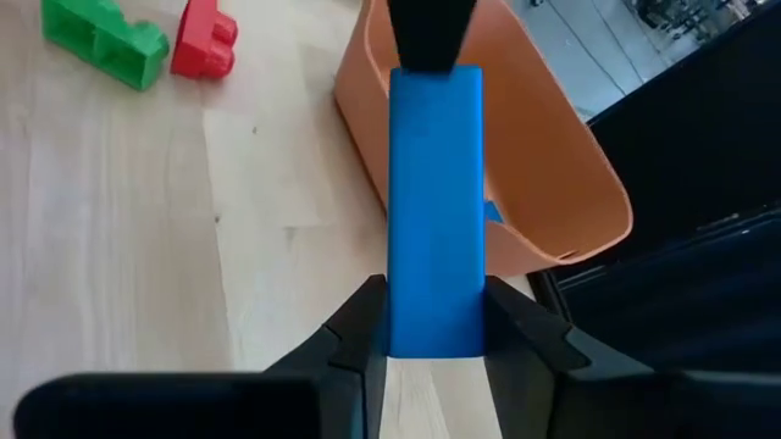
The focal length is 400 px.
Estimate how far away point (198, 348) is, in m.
0.225
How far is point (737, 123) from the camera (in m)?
1.027
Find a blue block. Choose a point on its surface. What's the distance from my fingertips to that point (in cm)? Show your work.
Where the fingertips would meet: at (433, 289), depth ≈ 10.9 cm
Blue block: at (435, 190), depth ≈ 10.2 cm
Forward = object depth - fingertip depth = 10.2 - 10.9 = -0.7 cm
Right of the fingertips ≈ 0.0 cm
Down from the fingertips ≈ -2.6 cm
Distance = sqrt(forward^2 + right^2 + down^2) = sqrt((-0.7)^2 + 0.0^2 + (-2.6)^2) = 2.7 cm
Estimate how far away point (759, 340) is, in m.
0.982
